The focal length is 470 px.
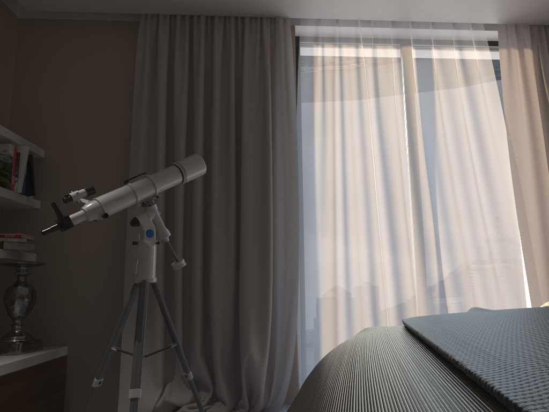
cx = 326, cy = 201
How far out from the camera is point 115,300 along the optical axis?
2872 mm

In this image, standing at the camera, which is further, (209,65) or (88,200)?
(209,65)

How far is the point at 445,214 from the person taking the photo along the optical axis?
312 centimetres

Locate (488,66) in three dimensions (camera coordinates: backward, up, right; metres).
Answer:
(-3.34, 0.95, 1.15)

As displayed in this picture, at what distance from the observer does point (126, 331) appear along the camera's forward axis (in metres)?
2.70

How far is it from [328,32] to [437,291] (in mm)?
1867

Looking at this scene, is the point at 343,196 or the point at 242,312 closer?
the point at 242,312

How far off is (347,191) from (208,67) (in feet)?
4.05

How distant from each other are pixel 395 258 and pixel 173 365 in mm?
1476

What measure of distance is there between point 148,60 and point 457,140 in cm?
211

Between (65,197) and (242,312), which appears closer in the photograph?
(65,197)

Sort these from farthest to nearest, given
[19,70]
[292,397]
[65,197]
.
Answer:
[19,70]
[292,397]
[65,197]

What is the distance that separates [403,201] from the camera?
3.07m

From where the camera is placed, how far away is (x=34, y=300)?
8.51 feet

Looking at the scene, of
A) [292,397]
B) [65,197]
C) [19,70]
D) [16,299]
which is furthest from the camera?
[19,70]

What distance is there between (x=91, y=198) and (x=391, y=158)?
1.93m

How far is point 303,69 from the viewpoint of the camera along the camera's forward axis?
3.19 meters

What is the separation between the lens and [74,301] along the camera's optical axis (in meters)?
2.85

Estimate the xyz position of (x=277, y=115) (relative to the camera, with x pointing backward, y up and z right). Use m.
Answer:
(-3.06, 0.56, -0.31)

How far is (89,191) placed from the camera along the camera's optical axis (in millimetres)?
2160

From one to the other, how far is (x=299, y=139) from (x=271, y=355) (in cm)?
136

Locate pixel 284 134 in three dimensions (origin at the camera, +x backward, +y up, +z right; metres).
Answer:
(-3.02, 0.43, -0.27)

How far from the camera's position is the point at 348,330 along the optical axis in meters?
2.94
